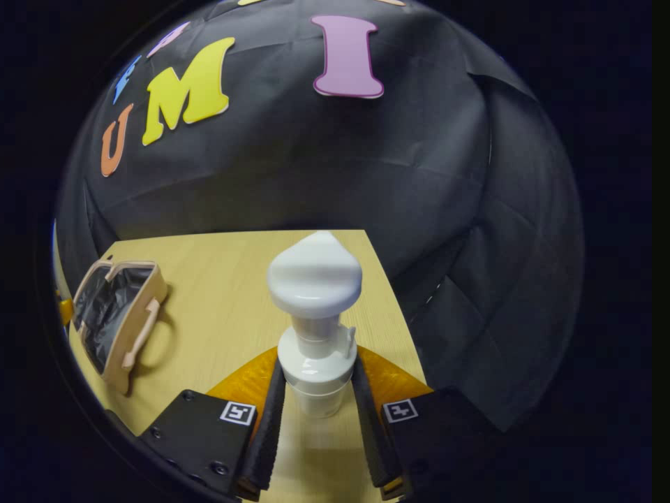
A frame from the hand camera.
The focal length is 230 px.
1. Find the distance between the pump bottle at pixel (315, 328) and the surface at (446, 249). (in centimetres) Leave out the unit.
80.1
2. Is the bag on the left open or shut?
Open
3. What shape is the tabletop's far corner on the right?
It is a plain, angular corner rather than a rounded one.
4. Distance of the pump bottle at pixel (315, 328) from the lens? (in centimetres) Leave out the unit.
8.4
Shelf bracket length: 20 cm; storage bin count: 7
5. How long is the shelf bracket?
The shelf bracket is 20 cm long.
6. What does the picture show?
A gripper holds a white pump-topped bottle over a light wooden table, with an open bag to the left and colourful letters on a black cloth behind.
